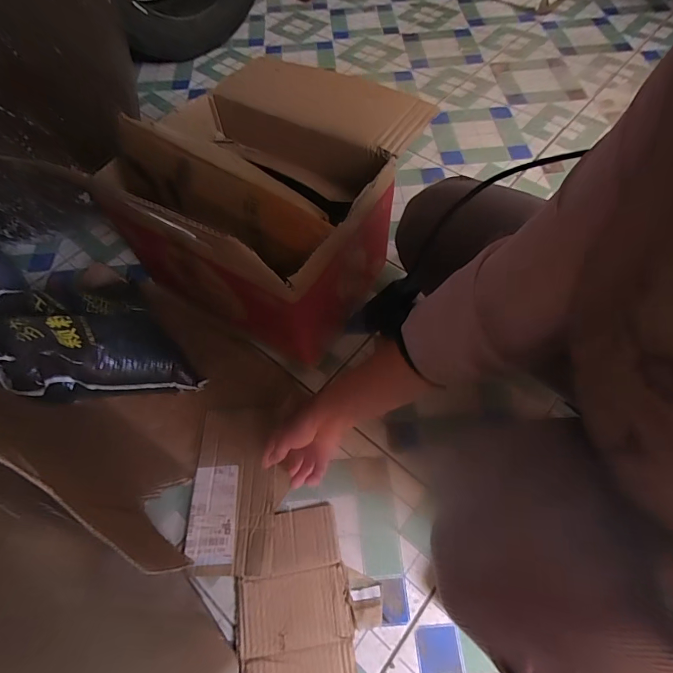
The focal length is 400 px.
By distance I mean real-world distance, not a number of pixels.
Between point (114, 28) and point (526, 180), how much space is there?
80.8cm

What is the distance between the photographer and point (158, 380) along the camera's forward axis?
61.0 cm

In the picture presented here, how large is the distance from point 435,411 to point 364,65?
942 millimetres

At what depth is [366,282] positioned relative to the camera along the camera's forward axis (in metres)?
0.657

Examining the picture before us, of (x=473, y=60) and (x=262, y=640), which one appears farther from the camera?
(x=473, y=60)

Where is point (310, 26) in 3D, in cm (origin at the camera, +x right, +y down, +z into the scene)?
(-7.2, -87.3, 111.5)

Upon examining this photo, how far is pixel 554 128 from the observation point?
892 millimetres

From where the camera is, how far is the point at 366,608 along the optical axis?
0.502 metres

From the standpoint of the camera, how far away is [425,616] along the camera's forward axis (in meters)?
0.497

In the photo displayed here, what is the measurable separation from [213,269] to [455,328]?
34.2 centimetres

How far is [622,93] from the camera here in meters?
0.908

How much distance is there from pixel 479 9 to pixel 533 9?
0.472ft

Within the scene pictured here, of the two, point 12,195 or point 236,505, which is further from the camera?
point 12,195

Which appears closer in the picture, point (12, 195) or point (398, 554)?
point (398, 554)

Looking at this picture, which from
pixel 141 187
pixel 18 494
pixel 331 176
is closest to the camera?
pixel 18 494

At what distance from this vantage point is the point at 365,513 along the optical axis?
0.560m

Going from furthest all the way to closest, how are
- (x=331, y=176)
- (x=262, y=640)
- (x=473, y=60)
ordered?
1. (x=473, y=60)
2. (x=331, y=176)
3. (x=262, y=640)

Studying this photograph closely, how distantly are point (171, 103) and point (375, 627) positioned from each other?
3.876ft

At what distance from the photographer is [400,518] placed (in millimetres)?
554

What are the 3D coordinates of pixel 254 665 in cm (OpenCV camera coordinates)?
(-9.8, 39.6, 47.6)

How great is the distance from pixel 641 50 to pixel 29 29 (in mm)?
1276

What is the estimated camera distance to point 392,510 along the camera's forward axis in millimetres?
559

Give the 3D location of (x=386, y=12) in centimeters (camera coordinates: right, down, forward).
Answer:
(14.3, -91.8, 112.3)
